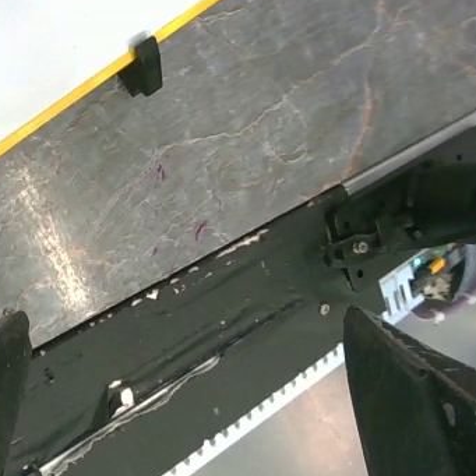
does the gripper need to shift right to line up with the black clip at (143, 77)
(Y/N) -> N
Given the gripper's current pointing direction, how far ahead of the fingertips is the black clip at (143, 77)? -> The remaining forward travel before the fingers are even with the black clip at (143, 77) is 18.2 cm.
